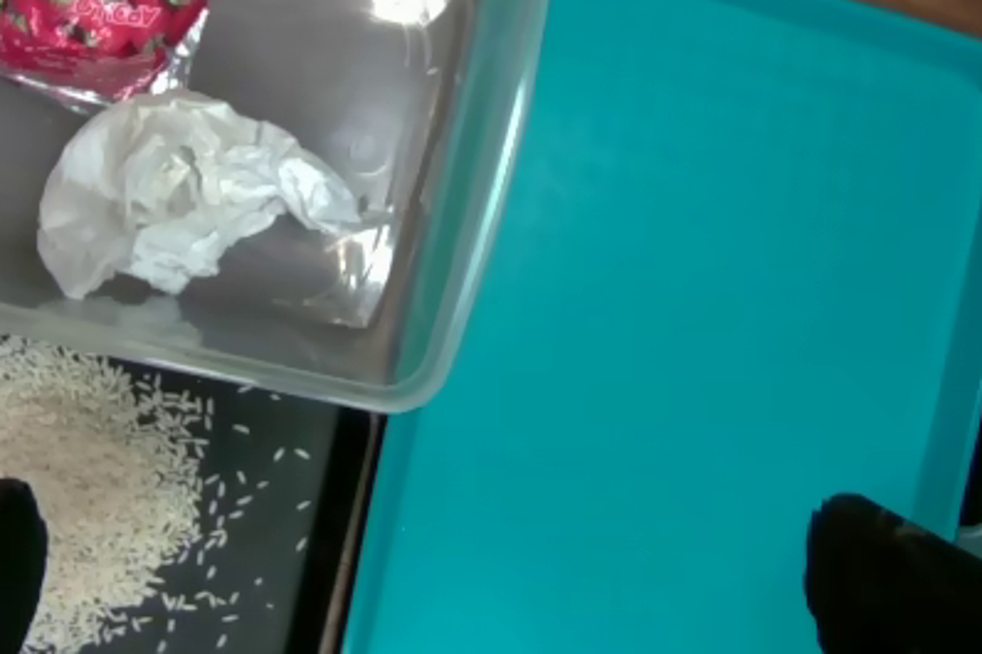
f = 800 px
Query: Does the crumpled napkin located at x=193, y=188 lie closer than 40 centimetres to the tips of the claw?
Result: yes
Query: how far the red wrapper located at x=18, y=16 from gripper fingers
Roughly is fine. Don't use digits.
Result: thirty centimetres
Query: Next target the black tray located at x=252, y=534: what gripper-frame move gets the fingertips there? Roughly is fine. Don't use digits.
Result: left eight centimetres, down twenty-one centimetres and forward twenty centimetres
